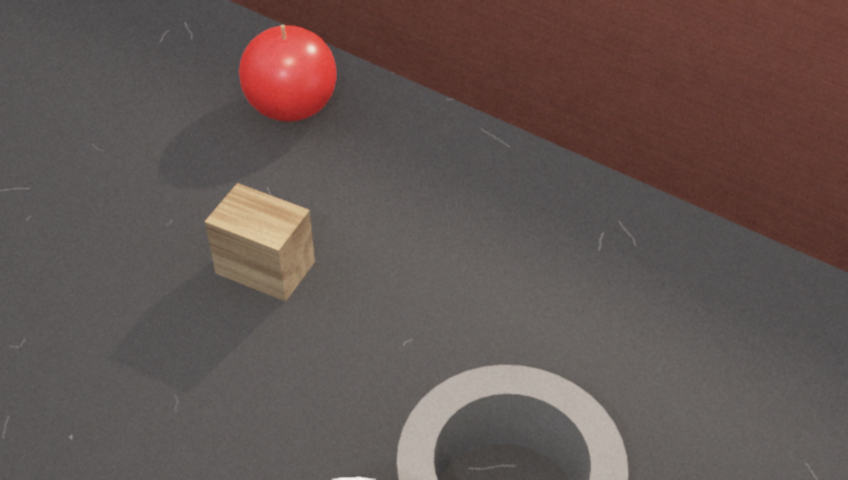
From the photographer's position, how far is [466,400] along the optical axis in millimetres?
557

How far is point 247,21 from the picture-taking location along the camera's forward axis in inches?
33.12

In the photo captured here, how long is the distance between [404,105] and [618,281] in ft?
0.68

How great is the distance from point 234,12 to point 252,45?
125 mm

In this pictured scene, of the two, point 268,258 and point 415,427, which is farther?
point 268,258

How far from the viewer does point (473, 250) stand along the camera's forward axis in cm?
68.8

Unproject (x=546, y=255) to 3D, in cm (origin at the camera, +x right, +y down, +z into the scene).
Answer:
(7.6, 1.0, 68.6)

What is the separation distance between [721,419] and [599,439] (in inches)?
3.96

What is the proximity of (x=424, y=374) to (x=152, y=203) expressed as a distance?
22.0cm

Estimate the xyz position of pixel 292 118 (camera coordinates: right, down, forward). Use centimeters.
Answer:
(-8.9, -8.2, 74.6)

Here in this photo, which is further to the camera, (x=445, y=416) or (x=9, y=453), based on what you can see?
(x=9, y=453)

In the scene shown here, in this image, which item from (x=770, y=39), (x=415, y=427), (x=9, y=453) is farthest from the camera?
(x=770, y=39)

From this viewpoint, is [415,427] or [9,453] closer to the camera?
[415,427]

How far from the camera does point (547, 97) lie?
123.7cm

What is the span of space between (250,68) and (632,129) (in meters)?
0.58

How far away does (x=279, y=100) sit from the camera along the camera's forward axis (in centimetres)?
72.9

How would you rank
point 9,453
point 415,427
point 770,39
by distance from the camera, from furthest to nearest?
point 770,39, point 9,453, point 415,427

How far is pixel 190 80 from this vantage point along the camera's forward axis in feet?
2.61

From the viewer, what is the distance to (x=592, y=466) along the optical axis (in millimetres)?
532

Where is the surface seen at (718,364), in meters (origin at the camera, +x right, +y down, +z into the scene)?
(0.168, 0.071, 0.631)

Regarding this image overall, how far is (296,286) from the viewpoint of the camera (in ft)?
2.19

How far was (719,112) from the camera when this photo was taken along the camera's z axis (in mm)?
1113

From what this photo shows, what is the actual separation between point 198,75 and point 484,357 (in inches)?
12.49
